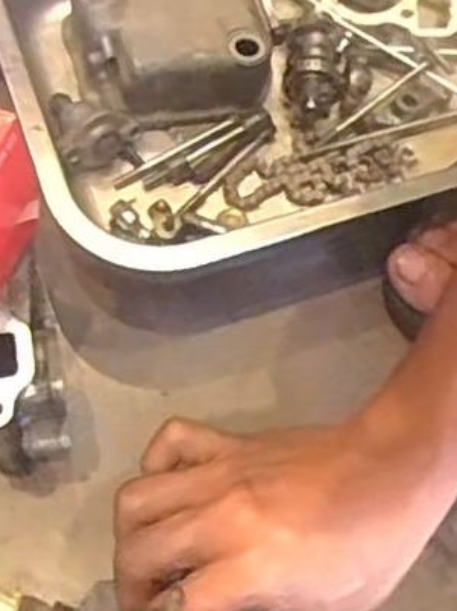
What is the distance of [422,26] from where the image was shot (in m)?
0.583

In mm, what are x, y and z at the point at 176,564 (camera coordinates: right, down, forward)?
(-21, 102, 362)

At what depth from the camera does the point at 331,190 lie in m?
0.509

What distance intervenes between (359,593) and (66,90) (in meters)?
0.335

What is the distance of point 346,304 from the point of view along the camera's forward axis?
0.480m

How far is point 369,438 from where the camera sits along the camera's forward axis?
0.380 metres

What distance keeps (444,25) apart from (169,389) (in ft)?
1.045

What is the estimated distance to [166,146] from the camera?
1.732 ft

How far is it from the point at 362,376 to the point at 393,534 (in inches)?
4.56

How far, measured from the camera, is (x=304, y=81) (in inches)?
20.38

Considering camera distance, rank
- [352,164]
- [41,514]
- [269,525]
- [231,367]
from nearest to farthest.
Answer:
[269,525], [41,514], [231,367], [352,164]

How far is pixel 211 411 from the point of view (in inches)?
17.74

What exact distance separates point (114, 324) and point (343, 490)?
15.6 centimetres

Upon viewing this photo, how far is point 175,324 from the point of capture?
0.467 meters

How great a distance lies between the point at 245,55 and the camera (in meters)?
0.495

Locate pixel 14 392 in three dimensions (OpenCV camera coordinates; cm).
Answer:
(-8.4, 3.4, 34.8)

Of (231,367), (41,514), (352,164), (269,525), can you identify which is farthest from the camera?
(352,164)

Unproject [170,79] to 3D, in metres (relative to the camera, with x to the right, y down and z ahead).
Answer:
(-0.033, -0.129, 0.495)

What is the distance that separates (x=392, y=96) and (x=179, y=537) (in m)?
0.308

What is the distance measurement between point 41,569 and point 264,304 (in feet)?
0.566

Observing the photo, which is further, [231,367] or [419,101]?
[419,101]

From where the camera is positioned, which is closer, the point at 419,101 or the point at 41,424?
the point at 41,424

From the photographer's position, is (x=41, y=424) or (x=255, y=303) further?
(x=255, y=303)
